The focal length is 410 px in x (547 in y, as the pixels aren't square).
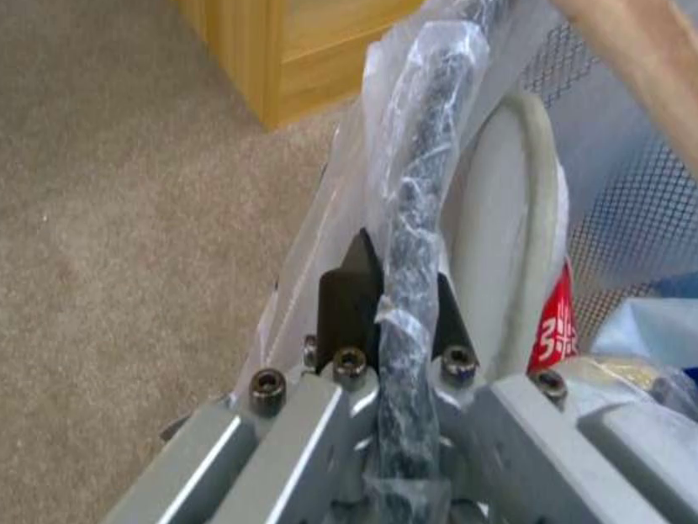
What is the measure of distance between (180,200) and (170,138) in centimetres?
9.3

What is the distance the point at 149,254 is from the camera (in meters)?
0.476

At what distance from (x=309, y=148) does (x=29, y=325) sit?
0.382 m

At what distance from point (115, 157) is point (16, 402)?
10.31 inches

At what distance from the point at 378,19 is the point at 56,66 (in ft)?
1.623

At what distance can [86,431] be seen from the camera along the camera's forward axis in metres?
0.374

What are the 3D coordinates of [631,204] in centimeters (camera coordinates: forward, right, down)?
(20.4, 14.0, -2.1)

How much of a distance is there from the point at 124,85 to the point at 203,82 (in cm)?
11.4

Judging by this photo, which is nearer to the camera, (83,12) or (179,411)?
(179,411)

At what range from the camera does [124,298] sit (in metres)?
0.445

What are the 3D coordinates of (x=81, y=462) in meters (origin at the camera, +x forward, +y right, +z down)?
(0.361, -0.243, 0.137)

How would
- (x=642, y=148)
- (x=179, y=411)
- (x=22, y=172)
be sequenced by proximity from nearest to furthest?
(x=642, y=148)
(x=179, y=411)
(x=22, y=172)

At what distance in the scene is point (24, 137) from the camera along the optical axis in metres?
0.525

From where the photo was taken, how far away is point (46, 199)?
0.487 meters

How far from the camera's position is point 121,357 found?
41.3 cm

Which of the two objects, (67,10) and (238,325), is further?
(67,10)

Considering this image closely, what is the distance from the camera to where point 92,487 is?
13.91 inches

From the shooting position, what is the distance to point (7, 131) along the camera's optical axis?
1.720 feet

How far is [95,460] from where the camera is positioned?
36.4 cm

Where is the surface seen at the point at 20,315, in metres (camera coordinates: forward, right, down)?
(0.414, -0.343, 0.042)

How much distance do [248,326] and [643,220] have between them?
1.204 ft

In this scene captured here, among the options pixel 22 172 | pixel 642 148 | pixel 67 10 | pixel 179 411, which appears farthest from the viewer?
pixel 67 10
